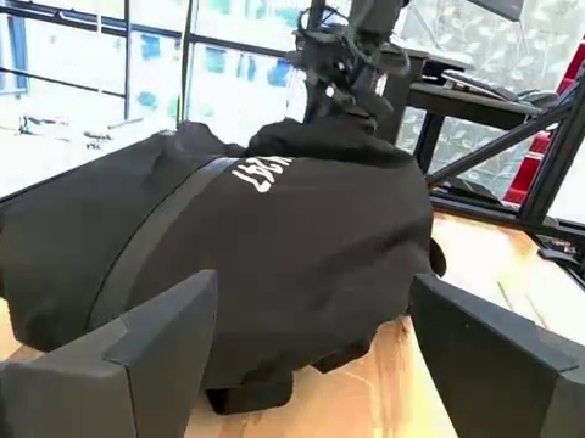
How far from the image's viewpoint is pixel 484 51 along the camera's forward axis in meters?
2.437

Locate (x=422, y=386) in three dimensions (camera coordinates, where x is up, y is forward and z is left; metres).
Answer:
(-0.138, 0.325, -0.106)

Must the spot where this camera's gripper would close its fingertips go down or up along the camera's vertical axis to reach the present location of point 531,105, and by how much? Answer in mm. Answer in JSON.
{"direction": "up", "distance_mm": 313}

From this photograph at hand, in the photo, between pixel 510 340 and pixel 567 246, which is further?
pixel 567 246

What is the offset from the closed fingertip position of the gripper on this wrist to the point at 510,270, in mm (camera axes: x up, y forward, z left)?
(-55, 468, -308)

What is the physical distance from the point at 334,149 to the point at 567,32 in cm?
276.8

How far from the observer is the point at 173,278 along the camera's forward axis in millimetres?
209

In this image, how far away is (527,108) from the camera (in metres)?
1.026

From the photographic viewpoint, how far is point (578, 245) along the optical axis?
73.3cm

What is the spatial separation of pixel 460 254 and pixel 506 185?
2.386 m

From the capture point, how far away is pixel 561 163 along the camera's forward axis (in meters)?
0.689

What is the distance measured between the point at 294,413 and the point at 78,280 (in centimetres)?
17.1

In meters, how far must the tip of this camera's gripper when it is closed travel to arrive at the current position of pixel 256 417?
0.200

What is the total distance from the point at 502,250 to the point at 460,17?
7.395ft

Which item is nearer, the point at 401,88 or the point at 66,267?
the point at 66,267

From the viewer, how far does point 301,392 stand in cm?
29.6

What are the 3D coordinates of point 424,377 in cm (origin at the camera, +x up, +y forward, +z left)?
(-13.5, 33.5, -11.2)

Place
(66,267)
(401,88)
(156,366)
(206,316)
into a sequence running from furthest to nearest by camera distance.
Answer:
(401,88), (66,267), (206,316), (156,366)

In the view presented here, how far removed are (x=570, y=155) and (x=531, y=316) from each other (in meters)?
0.362

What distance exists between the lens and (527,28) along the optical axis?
2.357 metres

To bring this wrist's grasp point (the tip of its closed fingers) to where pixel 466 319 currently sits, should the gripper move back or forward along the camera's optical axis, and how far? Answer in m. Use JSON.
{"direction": "back", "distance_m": 0.030}

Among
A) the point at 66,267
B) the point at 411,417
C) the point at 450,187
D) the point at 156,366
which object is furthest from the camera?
the point at 450,187

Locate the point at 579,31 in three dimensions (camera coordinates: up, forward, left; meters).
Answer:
(1.090, 2.325, -1.658)

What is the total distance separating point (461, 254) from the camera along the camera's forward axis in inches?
23.61

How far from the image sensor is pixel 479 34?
2408 millimetres

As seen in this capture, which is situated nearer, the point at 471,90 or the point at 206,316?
the point at 206,316

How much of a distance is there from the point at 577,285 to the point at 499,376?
0.637 meters
